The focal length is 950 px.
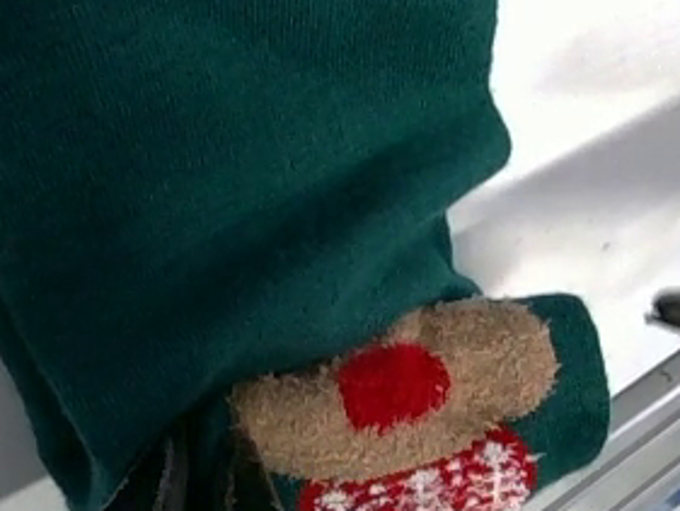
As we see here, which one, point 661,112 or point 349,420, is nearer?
point 349,420

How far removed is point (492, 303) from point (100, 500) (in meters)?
0.074

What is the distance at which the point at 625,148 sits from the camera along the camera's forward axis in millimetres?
214

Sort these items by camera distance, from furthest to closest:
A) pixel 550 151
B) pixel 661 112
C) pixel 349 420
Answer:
pixel 661 112 > pixel 550 151 > pixel 349 420

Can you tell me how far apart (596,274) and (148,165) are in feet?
0.462

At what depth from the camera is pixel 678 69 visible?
0.696ft

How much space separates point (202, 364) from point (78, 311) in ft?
0.070

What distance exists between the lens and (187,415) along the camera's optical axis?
142 mm

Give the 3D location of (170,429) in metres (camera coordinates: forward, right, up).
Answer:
(0.140, -0.026, -0.026)

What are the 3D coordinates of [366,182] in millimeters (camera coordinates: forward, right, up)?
(149, 4, 11)

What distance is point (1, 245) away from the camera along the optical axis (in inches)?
4.57

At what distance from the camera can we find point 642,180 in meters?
0.226

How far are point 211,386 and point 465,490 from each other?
4.6cm

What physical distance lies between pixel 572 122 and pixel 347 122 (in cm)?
7.1

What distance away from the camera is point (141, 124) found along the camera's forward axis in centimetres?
12.0

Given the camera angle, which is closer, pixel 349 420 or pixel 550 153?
pixel 349 420

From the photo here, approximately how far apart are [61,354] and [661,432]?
23.5 cm

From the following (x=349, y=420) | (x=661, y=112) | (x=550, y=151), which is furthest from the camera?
(x=661, y=112)

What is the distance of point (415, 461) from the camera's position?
0.153 metres

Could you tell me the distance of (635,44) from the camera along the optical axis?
0.646 ft

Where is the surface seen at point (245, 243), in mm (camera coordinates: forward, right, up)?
(139, -14, 2)

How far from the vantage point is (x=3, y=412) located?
0.439 ft
